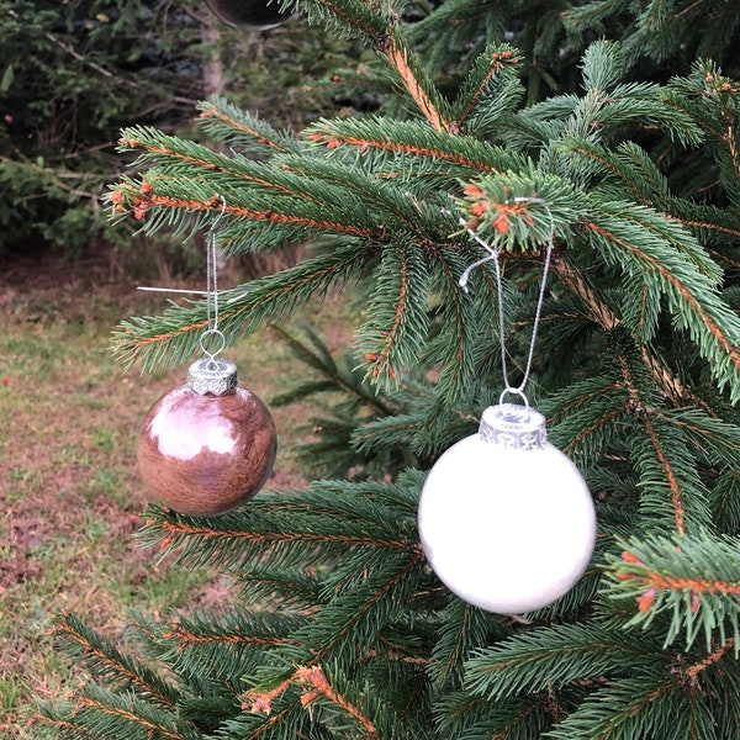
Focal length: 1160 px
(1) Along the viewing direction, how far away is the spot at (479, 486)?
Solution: 17.5 in
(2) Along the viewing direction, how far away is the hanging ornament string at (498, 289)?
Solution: 17.1 in
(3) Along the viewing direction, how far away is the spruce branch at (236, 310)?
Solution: 20.0 in
